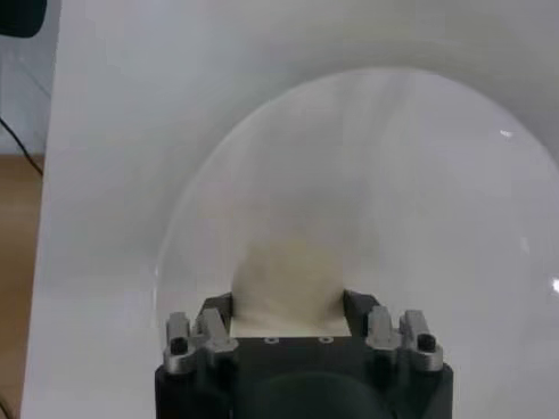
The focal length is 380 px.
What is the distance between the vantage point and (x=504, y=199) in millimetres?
275

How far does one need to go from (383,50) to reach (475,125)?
0.270ft

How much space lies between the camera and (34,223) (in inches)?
37.85

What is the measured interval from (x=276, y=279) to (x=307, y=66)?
146mm

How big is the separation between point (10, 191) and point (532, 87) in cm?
110.0

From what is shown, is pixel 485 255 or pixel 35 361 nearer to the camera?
pixel 35 361

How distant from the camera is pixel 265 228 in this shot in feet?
0.845

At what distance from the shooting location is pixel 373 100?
247mm

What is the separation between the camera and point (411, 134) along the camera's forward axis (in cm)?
26.1

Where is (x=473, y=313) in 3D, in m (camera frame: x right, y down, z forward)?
(0.147, 0.079, 0.286)

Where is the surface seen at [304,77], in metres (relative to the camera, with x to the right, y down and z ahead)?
(0.017, -0.091, 0.262)

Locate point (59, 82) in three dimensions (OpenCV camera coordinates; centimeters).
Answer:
(-14.1, -8.1, 23.9)

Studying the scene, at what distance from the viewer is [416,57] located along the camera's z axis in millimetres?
273

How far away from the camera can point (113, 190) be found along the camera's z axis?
24.8 cm

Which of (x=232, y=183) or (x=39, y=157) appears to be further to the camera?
(x=39, y=157)

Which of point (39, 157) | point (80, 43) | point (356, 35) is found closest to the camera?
point (80, 43)

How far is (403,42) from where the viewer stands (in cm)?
27.1

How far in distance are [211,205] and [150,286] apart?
0.238 ft

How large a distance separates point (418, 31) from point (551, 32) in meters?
0.107

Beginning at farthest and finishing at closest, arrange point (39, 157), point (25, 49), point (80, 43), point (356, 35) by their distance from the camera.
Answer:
point (39, 157), point (25, 49), point (356, 35), point (80, 43)

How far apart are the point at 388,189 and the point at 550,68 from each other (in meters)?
0.159

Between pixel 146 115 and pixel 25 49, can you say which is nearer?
pixel 146 115

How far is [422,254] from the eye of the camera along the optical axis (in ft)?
0.914
